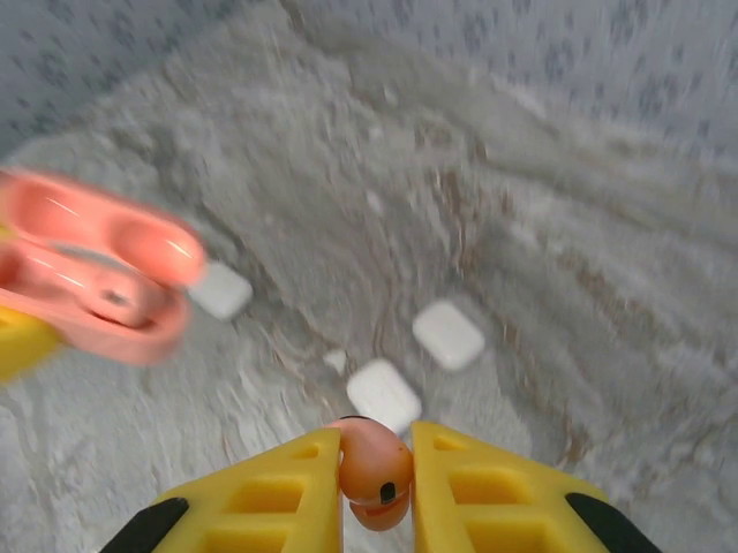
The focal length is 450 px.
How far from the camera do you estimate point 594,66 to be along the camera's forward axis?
508 millimetres

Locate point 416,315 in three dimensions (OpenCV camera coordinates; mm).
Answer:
(42, 34, 408)

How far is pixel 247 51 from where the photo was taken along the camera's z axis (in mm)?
656

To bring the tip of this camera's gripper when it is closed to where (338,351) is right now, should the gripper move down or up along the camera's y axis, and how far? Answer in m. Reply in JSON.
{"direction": "down", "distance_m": 0.030}

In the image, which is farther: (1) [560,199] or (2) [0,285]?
(1) [560,199]

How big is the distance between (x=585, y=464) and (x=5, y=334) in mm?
355

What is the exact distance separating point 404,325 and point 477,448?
32.6cm

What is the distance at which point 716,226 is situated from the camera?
431mm

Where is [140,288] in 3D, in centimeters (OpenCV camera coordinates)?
(-6.7, 0.3, 13.0)

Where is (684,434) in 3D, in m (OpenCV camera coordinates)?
(0.236, 0.119, 0.336)

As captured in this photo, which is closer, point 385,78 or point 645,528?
point 645,528

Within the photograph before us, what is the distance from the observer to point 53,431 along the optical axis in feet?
1.239

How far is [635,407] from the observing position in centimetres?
34.9

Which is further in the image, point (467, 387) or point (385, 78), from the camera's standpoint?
point (385, 78)

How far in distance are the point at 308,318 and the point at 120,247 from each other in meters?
0.283

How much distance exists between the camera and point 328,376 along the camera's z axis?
384mm

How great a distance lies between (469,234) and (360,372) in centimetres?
18.2

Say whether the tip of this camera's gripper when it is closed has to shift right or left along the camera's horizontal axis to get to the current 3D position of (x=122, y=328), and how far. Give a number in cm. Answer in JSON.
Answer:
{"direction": "left", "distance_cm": 7.4}

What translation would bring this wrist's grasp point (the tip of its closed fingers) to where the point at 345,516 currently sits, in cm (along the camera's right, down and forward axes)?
(-1.9, 14.0, 23.3)

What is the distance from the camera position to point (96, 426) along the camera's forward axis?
1.237 ft

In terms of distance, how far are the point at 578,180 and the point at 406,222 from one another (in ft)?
0.621

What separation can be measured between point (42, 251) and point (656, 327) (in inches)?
16.79

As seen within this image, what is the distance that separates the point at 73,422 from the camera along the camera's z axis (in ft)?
1.248

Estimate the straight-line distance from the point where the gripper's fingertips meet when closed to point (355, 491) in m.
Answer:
0.012

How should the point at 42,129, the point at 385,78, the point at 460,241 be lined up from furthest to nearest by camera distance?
the point at 42,129 → the point at 385,78 → the point at 460,241

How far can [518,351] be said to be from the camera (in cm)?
38.1

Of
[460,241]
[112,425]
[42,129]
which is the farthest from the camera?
[42,129]
